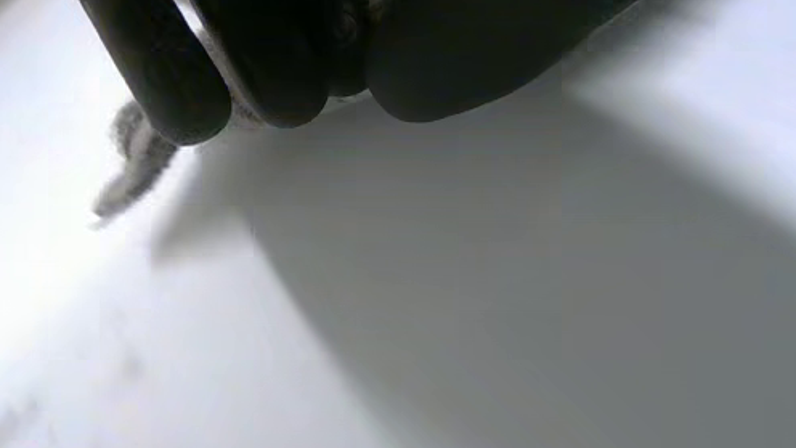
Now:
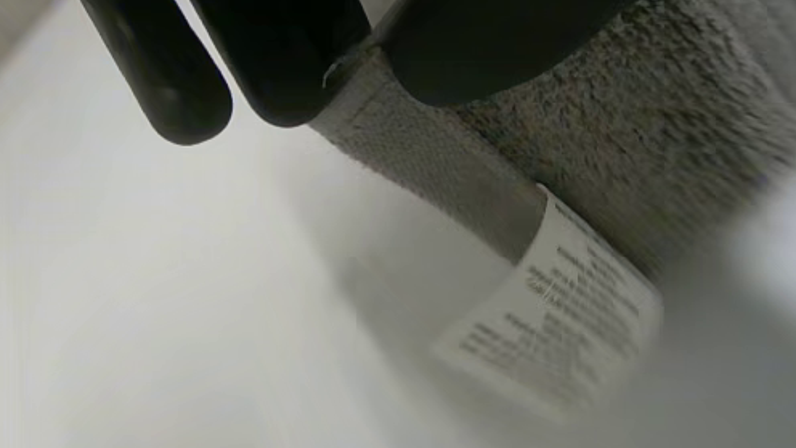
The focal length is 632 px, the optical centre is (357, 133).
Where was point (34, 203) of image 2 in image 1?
out of view
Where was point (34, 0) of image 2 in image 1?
out of view
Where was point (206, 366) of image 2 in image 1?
out of view
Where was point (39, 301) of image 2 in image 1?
out of view
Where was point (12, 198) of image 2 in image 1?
out of view
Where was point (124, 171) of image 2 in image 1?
out of view
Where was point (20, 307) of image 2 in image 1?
out of view
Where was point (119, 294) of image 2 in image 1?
out of view
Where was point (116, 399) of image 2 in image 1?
out of view
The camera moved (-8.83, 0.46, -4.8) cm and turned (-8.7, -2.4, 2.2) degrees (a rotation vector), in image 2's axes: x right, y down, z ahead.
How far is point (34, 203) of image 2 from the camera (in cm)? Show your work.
In image 1: out of view, so can't triangulate
Depth ≈ 46.5 cm
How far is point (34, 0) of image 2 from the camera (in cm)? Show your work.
In image 1: out of view, so can't triangulate
Depth ≈ 67.2 cm
